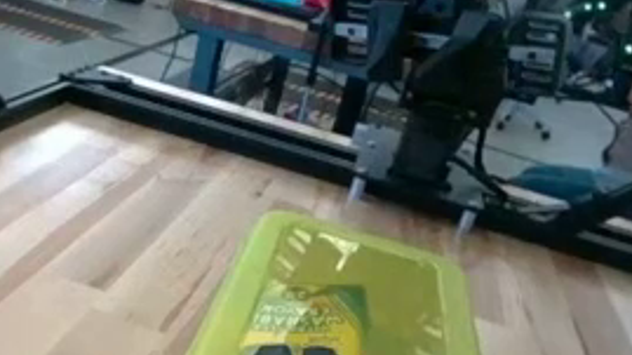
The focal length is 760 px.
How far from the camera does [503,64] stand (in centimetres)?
62.8

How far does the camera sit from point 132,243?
19.88 inches

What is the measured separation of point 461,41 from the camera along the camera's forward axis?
2.132 ft

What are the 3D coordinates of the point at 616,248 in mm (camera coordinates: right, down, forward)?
(276, 67, 729)

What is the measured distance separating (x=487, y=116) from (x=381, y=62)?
108 millimetres

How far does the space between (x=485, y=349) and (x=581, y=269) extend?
0.763 ft

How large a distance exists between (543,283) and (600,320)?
0.188 feet

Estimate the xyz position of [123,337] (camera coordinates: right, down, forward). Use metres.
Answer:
(-0.106, 0.087, 0.403)

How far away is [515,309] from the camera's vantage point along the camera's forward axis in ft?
1.892

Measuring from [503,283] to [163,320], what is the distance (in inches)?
12.02

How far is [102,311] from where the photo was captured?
419mm

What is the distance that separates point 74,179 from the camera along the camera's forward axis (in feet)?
1.887

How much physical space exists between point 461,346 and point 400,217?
31.3 centimetres

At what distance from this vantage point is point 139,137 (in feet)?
2.329

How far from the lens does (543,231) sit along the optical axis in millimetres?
731

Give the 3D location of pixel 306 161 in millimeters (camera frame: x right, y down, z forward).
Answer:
(-11, -15, 744)

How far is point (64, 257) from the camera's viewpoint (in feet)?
1.517
